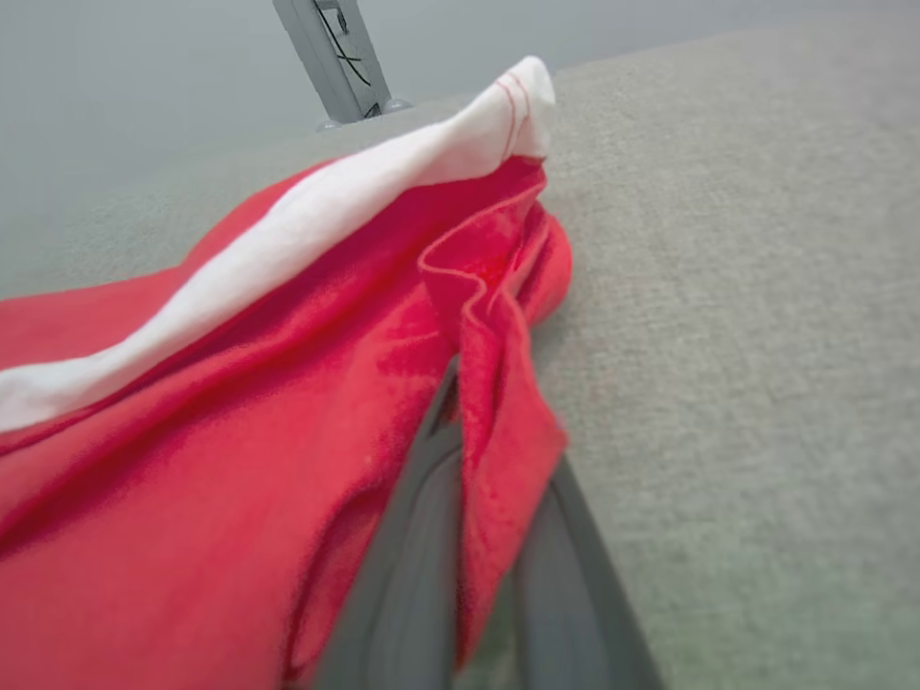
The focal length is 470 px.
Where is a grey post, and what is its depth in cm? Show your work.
Pixel: (332, 48)
Endpoints: (305, 68), (370, 41)
Size in the image = sqrt((370 - 305)**2 + (68 - 41)**2) = 70 px
True size ~ 7.7 cm
Depth = focal length * true size / size in the image = 470 * 7.7 / 70 = 51.7 cm
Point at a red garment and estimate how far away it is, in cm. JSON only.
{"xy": [170, 461], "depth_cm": 11.1}
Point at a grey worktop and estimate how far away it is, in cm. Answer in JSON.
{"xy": [839, 335], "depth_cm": 10.8}
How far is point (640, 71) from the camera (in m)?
0.217
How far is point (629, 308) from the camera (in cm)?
12.4
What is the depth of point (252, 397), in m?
0.118
